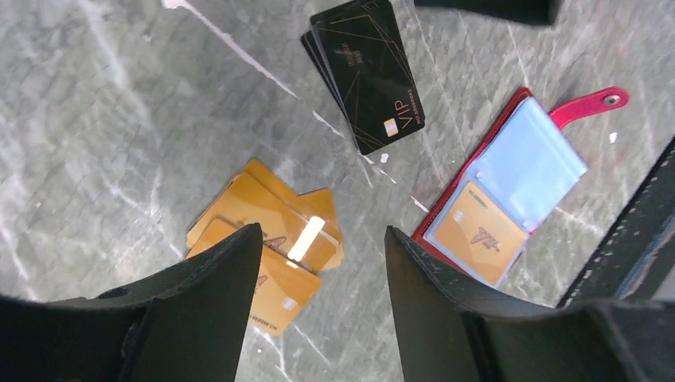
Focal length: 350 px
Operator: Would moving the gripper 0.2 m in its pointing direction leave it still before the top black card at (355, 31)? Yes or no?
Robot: no
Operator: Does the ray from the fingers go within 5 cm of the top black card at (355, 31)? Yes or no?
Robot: yes
